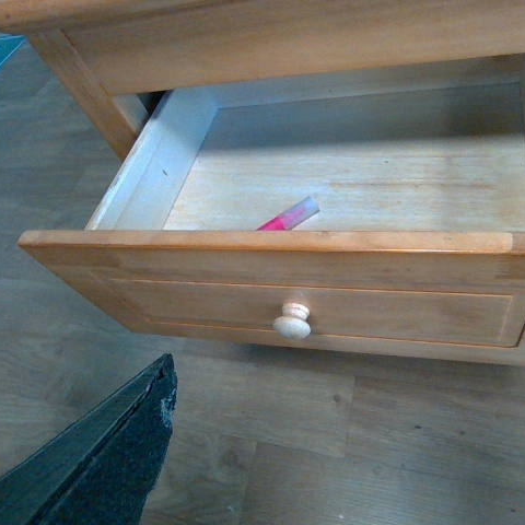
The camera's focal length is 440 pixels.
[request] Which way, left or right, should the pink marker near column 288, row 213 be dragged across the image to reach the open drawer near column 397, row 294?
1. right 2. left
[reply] 1
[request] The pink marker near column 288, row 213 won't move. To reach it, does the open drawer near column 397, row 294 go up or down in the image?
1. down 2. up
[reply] 2
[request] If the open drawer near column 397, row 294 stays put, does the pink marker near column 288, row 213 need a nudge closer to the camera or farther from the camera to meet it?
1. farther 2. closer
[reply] 2
